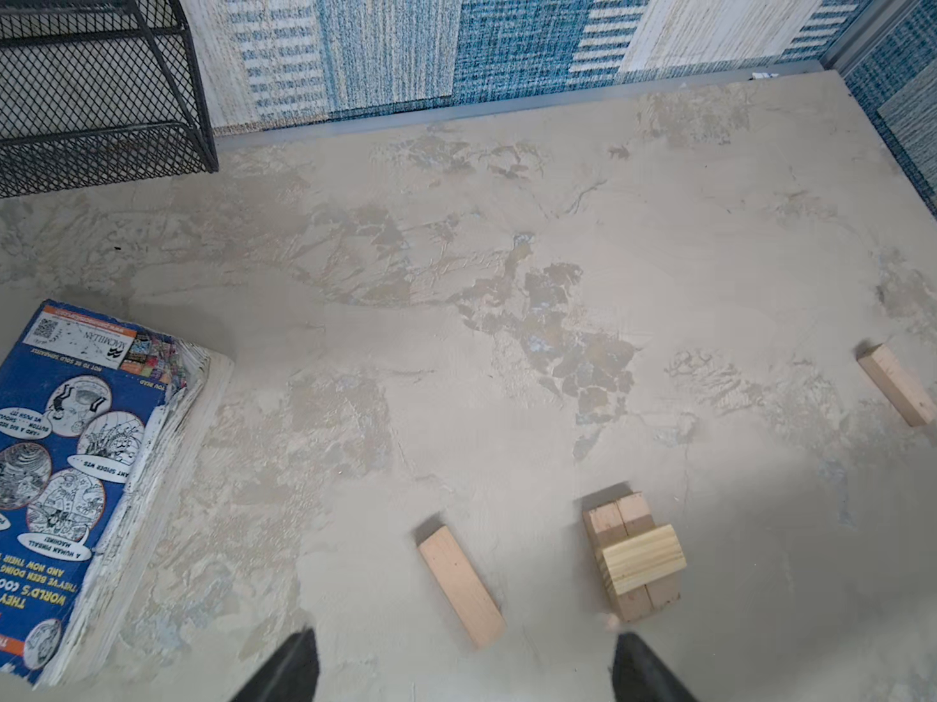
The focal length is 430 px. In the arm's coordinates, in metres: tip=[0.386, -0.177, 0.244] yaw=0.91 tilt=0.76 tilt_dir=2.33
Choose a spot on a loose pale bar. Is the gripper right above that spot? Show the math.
Loose pale bar: pixel (460, 588)
Going straight down, the gripper lands at: (417, 539)
Gap right in the picture ≈ 0.029 m
Gap up in the picture ≈ -0.029 m
Picture right, in the arm's axes = (cos(yaw), sin(yaw)) = (cos(0.91), sin(0.91)) = (0.614, 0.790)
Picture up, in the arm's axes = (-sin(yaw), cos(yaw)) = (-0.790, 0.614)
Move = gap right × picture right + gap up × picture up = 0.029 × (0.614, 0.790) + (-0.029) × (-0.790, 0.614) = (0.041, 0.005) m
Goal = tip + move = (0.386, -0.177) + (0.041, 0.005) = (0.427, -0.172) m
Distance to move = √(0.041² + 0.005²) = 0.041 m
Lined up (within 0.02 m)? 0.041 ≥ 0.02, so no
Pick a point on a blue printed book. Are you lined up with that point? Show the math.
Blue printed book: pixel (29, 490)
Going straight down, the gripper lands at: (417, 539)
Gap right in the picture ≈ -0.237 m
Gap up in the picture ≈ 0.033 m
Picture right, in the arm's axes = (cos(yaw), sin(yaw)) = (cos(0.91), sin(0.91)) = (0.614, 0.790)
Picture up, in the arm's axes = (-sin(yaw), cos(yaw)) = (-0.790, 0.614)
Move = gap right × picture right + gap up × picture up = -0.237 × (0.614, 0.790) + 0.033 × (-0.790, 0.614) = (-0.172, -0.167) m
Goal = tip + move = (0.386, -0.177) + (-0.172, -0.167) = (0.214, -0.344) m
Distance to move = √((-0.172)² + (-0.167)²) = 0.240 m
Lined up (within 0.02 m)? 0.240 ≥ 0.02, so no
